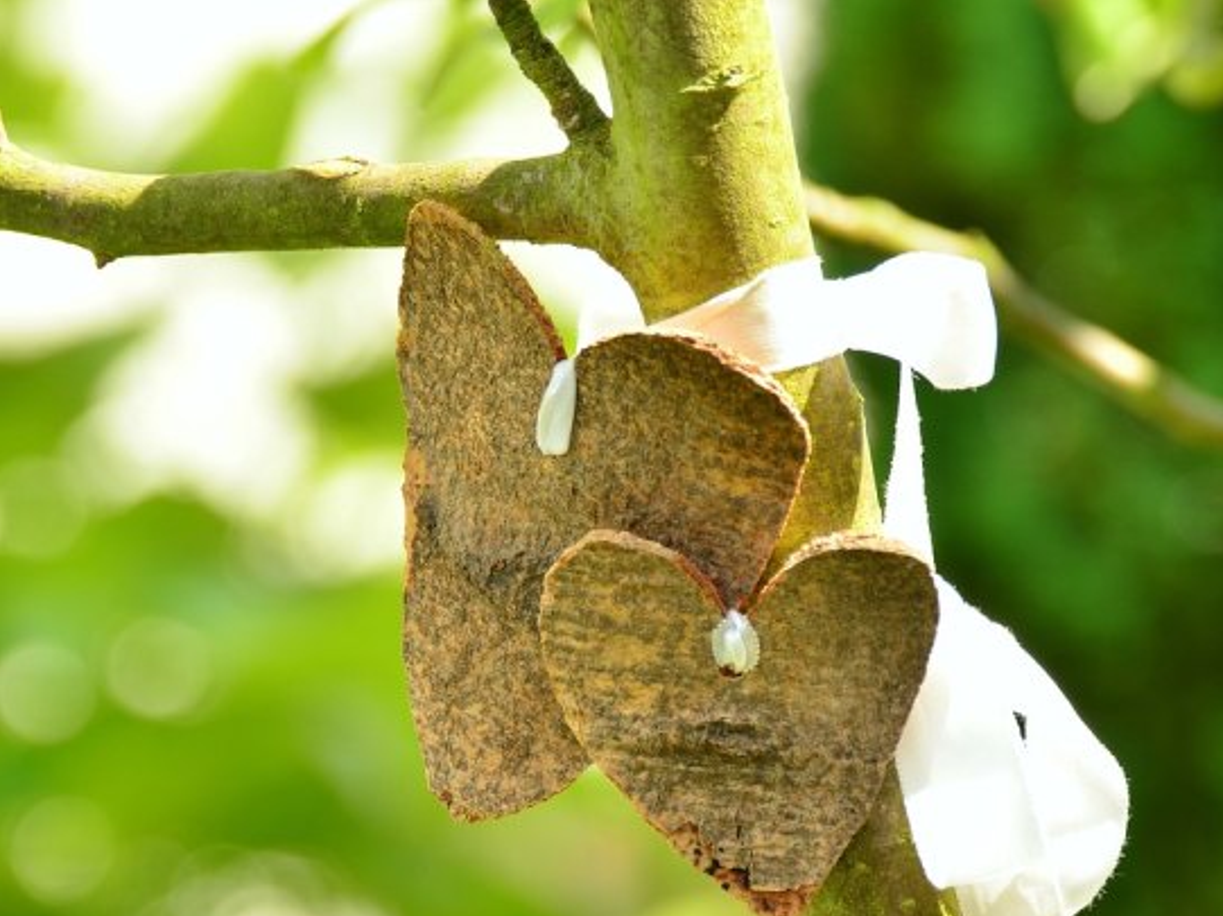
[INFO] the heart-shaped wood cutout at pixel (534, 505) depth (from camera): 0.39 meters.
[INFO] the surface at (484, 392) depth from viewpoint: 0.40 meters.
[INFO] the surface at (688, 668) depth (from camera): 0.38 meters.
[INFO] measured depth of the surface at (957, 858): 0.38 meters.
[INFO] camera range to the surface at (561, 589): 0.38 meters.
